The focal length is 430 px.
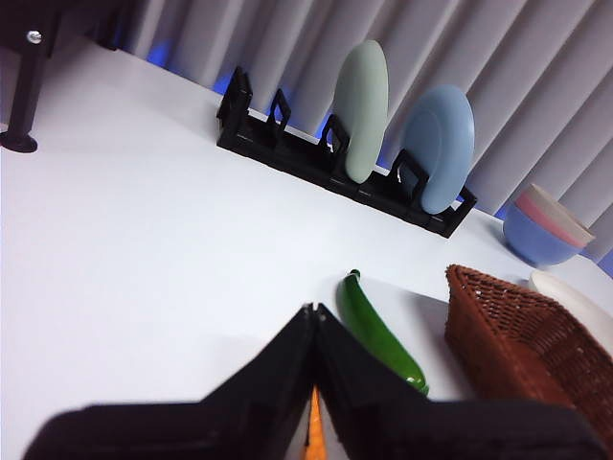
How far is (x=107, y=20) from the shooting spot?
2.143 feet

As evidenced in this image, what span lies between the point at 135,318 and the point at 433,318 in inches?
12.63

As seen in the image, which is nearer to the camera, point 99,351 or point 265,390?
point 265,390

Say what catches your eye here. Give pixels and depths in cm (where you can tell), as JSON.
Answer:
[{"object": "cucumber", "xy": [378, 331], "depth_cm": 35.4}, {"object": "basket", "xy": [517, 346]}]

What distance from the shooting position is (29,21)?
0.994 ft

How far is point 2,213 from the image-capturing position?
0.30m

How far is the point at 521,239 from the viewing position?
0.84m

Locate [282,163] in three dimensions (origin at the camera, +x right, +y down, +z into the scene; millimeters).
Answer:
(-44, -94, 607)

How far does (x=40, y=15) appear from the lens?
0.30 metres

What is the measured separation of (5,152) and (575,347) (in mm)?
567

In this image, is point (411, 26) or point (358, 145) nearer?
point (358, 145)

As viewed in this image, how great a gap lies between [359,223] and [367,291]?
0.522 feet

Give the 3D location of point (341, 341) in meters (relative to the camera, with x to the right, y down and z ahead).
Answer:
(0.007, 0.026, 0.103)

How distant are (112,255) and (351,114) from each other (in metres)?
0.40

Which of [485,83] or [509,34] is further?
[485,83]

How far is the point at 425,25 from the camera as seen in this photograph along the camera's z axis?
2.503 feet

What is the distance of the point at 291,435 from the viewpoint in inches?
3.54

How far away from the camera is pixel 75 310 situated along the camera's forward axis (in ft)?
0.87
